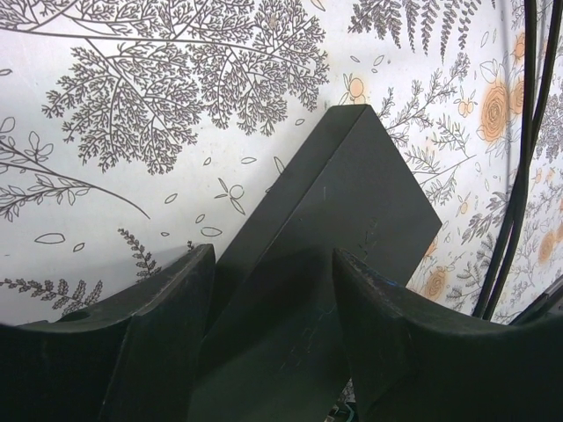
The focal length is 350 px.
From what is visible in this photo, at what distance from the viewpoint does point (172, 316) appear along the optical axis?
93 mm

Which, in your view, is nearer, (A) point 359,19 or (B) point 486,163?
(A) point 359,19

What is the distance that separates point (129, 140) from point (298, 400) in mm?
144

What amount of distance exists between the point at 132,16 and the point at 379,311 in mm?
123

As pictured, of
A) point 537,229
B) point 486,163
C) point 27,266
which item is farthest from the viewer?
point 537,229

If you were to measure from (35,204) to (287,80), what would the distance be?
11.2 centimetres

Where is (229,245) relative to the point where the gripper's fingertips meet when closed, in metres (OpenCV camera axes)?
(-0.019, -0.004, 0.008)

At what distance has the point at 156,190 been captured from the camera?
135 millimetres

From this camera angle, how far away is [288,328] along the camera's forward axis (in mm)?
155

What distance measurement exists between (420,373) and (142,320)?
56mm

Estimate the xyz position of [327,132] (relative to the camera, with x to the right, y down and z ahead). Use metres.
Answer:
(0.025, -0.038, 0.161)

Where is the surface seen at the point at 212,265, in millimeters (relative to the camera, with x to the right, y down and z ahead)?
(-26, 22, 147)

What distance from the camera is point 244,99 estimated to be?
0.15 m

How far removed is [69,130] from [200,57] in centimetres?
5.5

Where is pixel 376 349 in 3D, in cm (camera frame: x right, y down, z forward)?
(2.5, 3.3, 8.4)

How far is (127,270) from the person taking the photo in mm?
135

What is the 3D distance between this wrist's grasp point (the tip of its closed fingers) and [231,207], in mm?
28

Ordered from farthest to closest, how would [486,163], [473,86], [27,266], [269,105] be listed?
1. [486,163]
2. [473,86]
3. [269,105]
4. [27,266]

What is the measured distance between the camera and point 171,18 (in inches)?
4.90

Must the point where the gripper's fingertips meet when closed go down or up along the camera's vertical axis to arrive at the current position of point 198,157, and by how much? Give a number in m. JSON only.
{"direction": "up", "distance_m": 0.041}

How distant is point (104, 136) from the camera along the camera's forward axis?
0.12m

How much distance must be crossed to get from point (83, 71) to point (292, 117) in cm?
8.7

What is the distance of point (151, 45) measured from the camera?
0.12m

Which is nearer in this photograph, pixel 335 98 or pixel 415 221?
pixel 335 98

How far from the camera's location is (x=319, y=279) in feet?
0.52

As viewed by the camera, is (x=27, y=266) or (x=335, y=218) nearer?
(x=27, y=266)

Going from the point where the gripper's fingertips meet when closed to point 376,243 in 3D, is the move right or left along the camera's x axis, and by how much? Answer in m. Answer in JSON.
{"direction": "right", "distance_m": 0.054}
